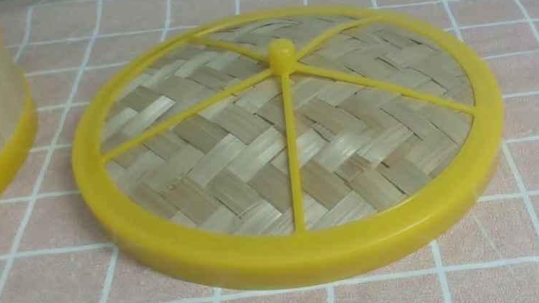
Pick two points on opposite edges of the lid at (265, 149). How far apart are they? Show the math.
Physical size ~ 21.4 cm
Opposite edges: (75, 171), (500, 124)
Size in pixels = sqrt((500 - 75)**2 + (171 - 124)**2) = 428 px
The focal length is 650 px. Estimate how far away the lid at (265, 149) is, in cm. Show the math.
Distance = focal length * physical size / size in pixels = 650 * 21.4 / 428 = 32.5 cm
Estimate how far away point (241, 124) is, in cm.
33.4
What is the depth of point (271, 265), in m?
0.280
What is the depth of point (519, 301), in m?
0.276
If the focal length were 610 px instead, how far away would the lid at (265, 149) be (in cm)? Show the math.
Distance = focal length * physical size / size in pixels = 610 * 21.4 / 428 = 30.5 cm
